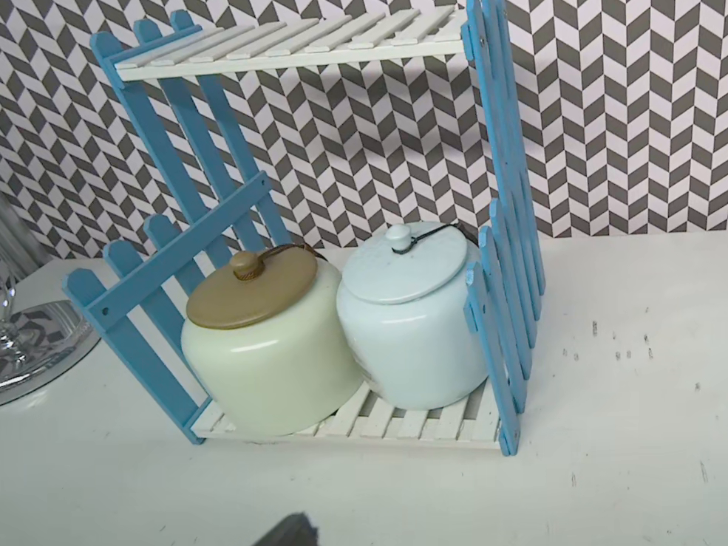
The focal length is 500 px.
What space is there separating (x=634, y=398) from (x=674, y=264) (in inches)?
7.57

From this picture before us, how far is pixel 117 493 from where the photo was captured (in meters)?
0.498

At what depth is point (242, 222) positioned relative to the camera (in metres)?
0.570

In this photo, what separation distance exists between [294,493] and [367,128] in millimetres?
370

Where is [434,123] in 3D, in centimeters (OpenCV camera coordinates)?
(8.5, -16.3, 57.5)

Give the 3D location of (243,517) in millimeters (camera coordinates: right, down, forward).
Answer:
(-80, 171, 433)

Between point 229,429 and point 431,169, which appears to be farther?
point 431,169

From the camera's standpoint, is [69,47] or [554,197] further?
[69,47]

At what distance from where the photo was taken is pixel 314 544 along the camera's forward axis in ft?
0.355

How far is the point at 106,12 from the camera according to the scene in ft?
2.134

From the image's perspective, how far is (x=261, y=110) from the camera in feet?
2.132

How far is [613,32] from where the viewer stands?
0.450 metres

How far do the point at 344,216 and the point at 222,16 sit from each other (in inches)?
9.73

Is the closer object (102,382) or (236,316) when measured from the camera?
(236,316)

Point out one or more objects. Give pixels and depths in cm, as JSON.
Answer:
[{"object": "cream canister", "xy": [267, 362], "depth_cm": 43.0}, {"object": "pale blue canister", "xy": [410, 338], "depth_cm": 37.7}]

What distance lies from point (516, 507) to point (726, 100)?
0.441 meters

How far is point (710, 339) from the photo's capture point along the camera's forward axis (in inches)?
15.70

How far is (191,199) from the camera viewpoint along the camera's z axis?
0.529m
